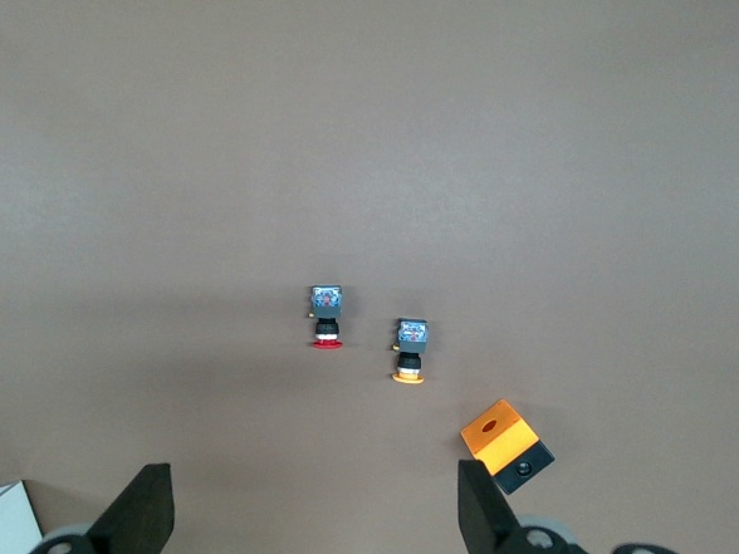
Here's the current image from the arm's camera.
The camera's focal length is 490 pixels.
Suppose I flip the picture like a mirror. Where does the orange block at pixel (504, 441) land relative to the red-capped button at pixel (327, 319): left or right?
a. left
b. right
a. left
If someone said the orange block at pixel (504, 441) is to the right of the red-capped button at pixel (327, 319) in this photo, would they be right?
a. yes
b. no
a. yes
